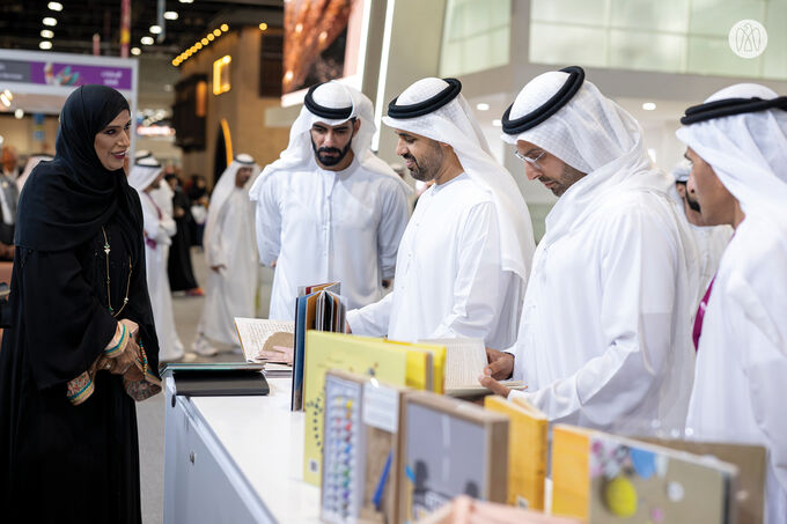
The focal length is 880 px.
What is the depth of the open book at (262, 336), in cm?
289.5
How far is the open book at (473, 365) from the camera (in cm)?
214.8
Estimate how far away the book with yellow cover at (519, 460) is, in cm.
136.0
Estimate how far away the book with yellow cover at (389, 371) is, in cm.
165.3
